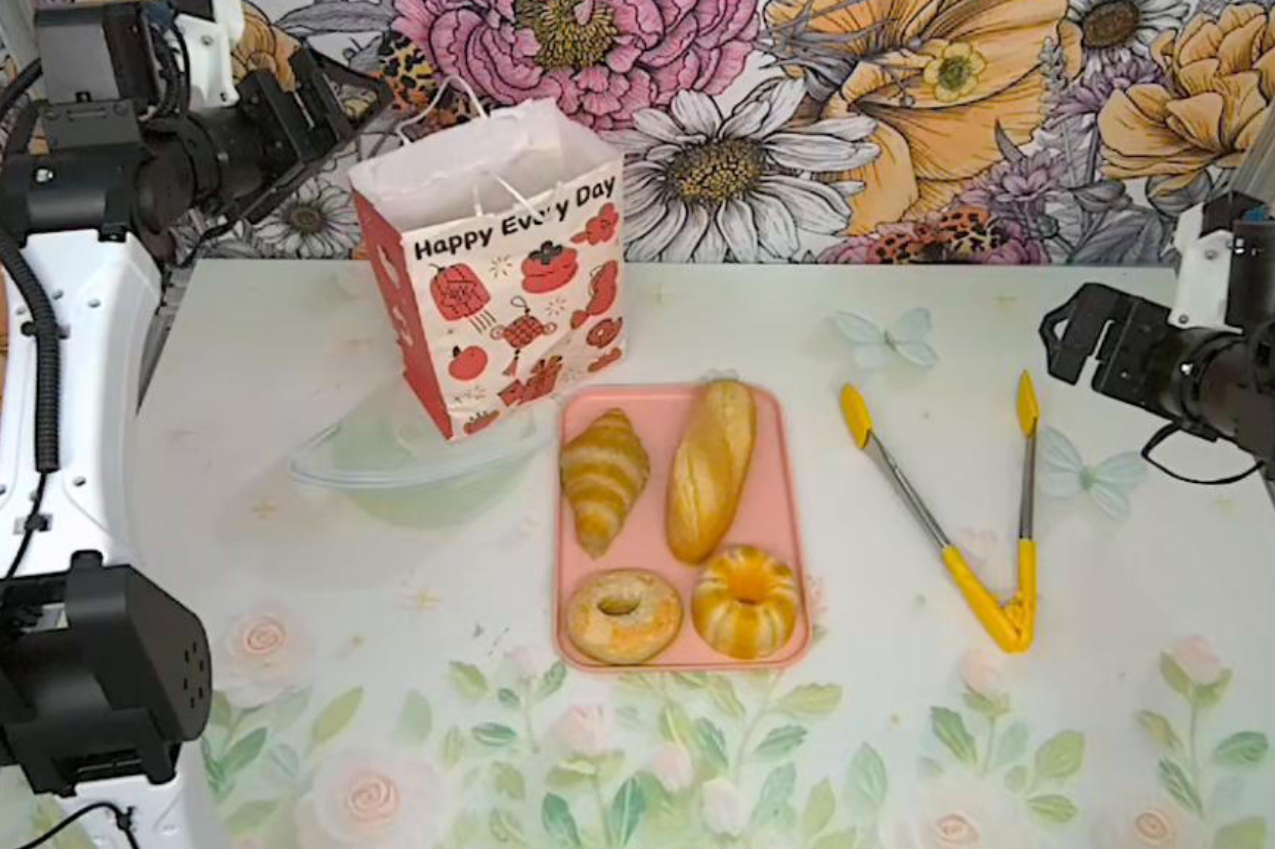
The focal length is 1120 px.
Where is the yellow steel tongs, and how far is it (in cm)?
(1015, 622), 94.5 cm
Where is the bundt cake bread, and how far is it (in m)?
(746, 601), 0.944 m
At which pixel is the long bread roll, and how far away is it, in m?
(717, 438), 1.043 m
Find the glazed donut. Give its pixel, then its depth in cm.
(614, 617), 93.3 cm
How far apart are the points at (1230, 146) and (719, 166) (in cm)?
53.2
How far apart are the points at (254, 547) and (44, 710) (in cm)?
51.9
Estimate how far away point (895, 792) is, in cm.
87.9
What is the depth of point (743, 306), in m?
1.242
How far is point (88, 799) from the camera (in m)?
0.546
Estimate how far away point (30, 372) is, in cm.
52.2
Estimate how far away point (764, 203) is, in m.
1.216
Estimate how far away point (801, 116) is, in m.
1.122
